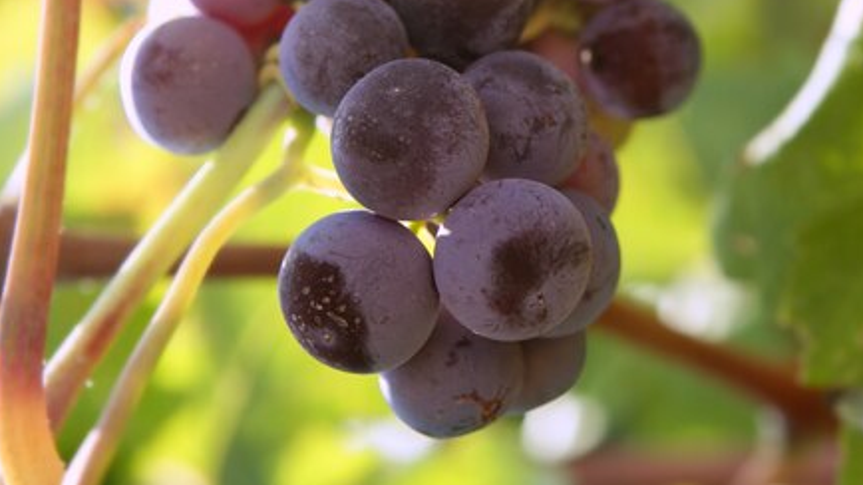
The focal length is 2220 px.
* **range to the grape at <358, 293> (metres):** 0.222
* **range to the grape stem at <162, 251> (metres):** 0.248
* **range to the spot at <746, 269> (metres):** 0.347
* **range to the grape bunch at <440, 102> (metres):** 0.223
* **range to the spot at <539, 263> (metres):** 0.222
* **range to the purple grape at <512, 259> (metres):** 0.221
